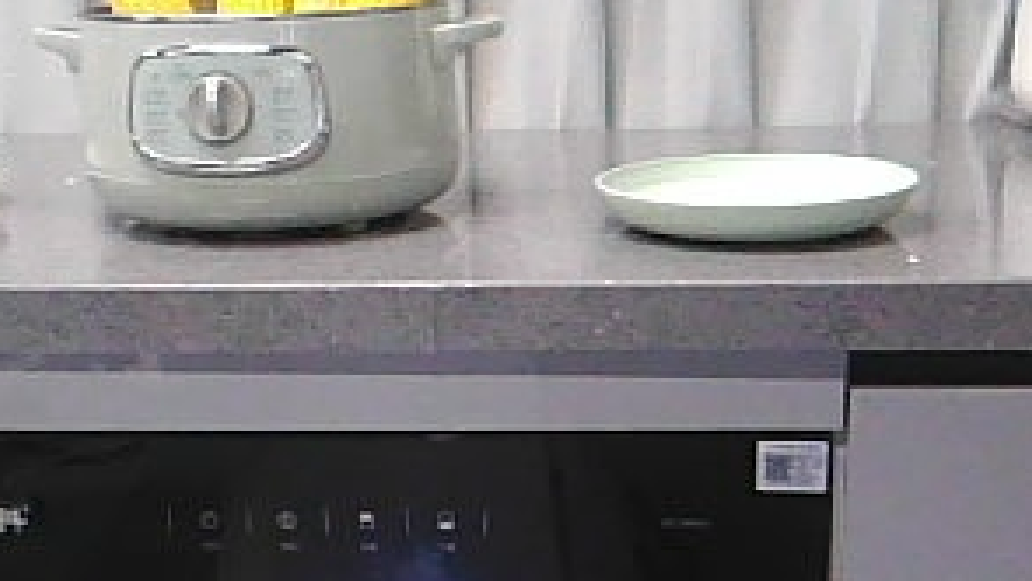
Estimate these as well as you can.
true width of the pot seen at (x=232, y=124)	12.2 centimeters.
